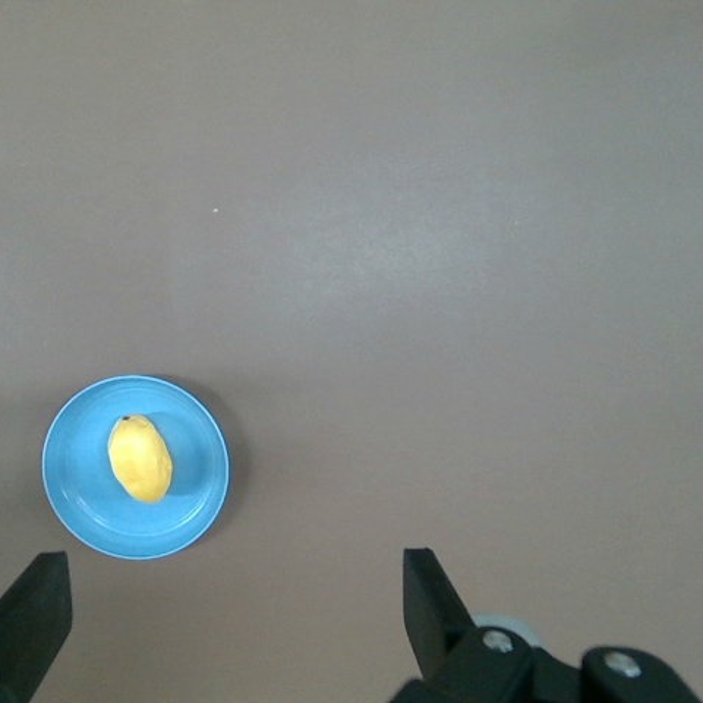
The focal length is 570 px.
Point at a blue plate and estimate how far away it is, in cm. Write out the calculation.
Location: (126, 527)
Endpoints: (43, 467), (227, 467)
Size in the image = 227 - 43 = 184 px
True size ~ 19.4 cm
Depth = focal length * true size / size in the image = 570 * 19.4 / 184 = 60.1 cm
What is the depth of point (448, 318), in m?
0.592
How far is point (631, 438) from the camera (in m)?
0.597
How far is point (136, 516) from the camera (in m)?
0.609
